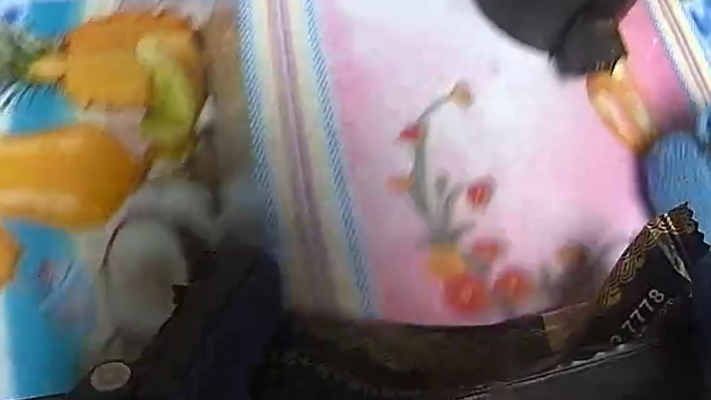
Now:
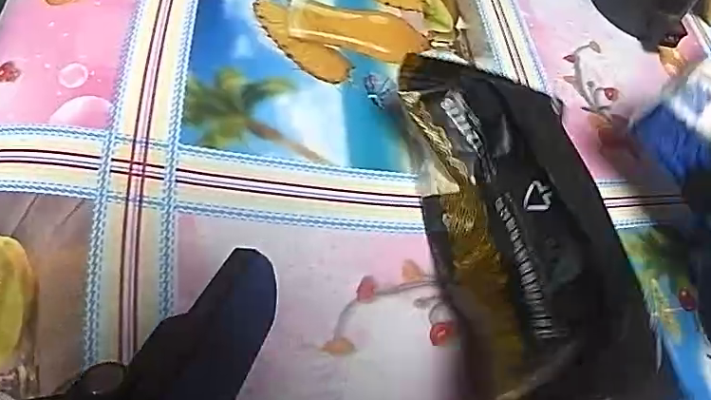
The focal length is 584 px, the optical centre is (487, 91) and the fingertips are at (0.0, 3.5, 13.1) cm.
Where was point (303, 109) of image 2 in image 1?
out of view
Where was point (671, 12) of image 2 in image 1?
[601, 18]
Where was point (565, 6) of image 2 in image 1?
[418, 20]
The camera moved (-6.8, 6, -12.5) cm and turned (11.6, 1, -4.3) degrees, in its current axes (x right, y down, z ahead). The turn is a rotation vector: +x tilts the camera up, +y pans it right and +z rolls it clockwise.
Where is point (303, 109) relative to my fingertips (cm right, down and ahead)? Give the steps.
Same point in image 1: out of view, so can't triangulate
Depth ≈ 19.2 cm
Right of the camera ≈ -6.3 cm
Down from the camera ≈ 0.6 cm
Offset = (right, down, depth) − fingertips = (-6.3, 0.6, 19.2) − (0.0, 3.5, 13.1) = (-6.3, -2.9, 6.1) cm
Between the fingers? no
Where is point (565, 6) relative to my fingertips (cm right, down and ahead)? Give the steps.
Same point in image 1: (418, 20)
Lens distortion: small
With the camera's turn undone = (418, 20) rotated by (-11.6, -1, 4.3) degrees = (409, 133)
Disparity in x = 409 − 565 = -156 px
Pixels from centre = 409 − 487 = -78 px
Depth = (focal length × move right − pixels from centre × move ahead) ÷ disparity = (584 × (-6.8) − (-78) × (-12.5)) ÷ (-156) = (-3971.2 − 975) ÷ (-156) = -4946.2 ÷ (-156) = 31.7 cm
Right of the camera = (x − centre x) × depth ÷ focal length = (565 − 487) × 31.7 ÷ 584 = 4.2 cm
Down from the camera = (y − centre y) × depth ÷ focal length = (6 − 91) × 31.7 ÷ 584 = -4.6 cm
Offset = (right, down, depth) − fingertips = (4.2, -4.6, 31.7) − (0.0, 3.5, 13.1) = (4.2, -8.1, 18.6) cm
Between the fingers? no
